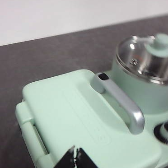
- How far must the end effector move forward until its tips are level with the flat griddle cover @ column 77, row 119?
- About 22.5 cm.
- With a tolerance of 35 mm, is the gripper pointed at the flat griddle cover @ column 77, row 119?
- Nope.
